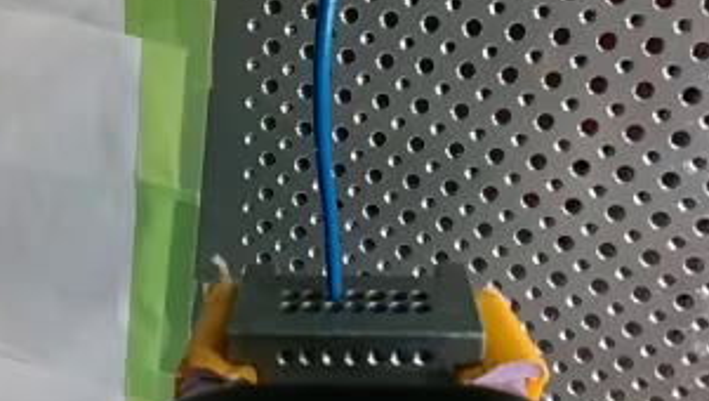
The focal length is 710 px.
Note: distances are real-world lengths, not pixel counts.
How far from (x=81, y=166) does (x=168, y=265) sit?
3.08 inches

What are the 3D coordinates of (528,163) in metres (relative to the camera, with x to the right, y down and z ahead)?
(0.086, -0.018, 0.351)

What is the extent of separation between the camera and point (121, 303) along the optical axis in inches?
17.49

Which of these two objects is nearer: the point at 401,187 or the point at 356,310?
the point at 356,310

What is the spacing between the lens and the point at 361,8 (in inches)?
13.64

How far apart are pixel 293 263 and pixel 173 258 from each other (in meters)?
0.075

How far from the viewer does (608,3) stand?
1.048 feet

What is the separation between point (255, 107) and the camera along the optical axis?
0.377 meters

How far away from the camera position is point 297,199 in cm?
39.2

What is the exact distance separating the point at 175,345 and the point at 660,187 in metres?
0.293

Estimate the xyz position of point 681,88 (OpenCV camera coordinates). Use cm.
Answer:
(14.7, -5.0, 32.3)

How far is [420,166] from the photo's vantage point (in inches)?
14.36

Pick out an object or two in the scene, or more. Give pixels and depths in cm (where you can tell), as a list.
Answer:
- blue cable (323, 104)
- black connector (356, 314): 11.6 cm

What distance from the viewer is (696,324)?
1.173 ft

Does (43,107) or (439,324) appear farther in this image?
(43,107)

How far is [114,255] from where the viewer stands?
43.5cm

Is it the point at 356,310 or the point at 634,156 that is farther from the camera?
the point at 634,156

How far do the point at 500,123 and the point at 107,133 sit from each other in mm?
222
